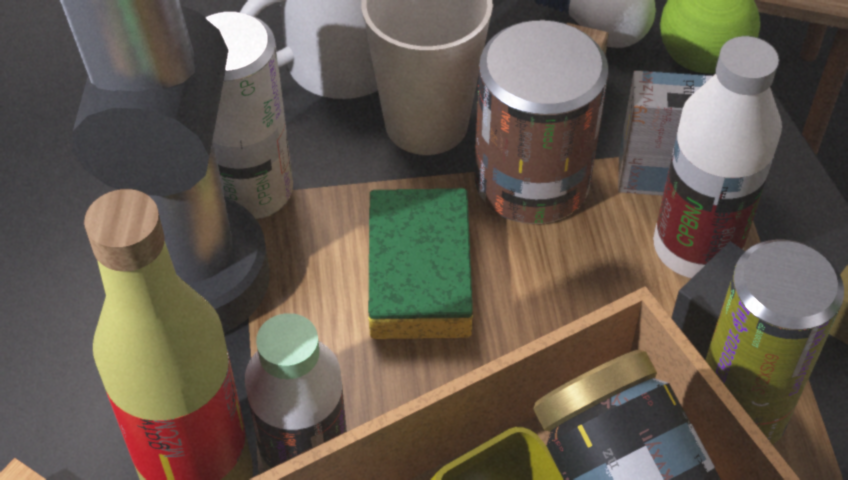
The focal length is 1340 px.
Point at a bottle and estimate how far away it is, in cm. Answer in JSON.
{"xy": [162, 352], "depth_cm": 59.3}
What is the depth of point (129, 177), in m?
0.673
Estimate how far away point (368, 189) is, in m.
0.853
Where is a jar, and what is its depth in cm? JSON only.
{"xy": [622, 426], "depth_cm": 59.8}
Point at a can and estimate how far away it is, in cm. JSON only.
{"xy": [538, 120], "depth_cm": 75.4}
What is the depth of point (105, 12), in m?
0.596
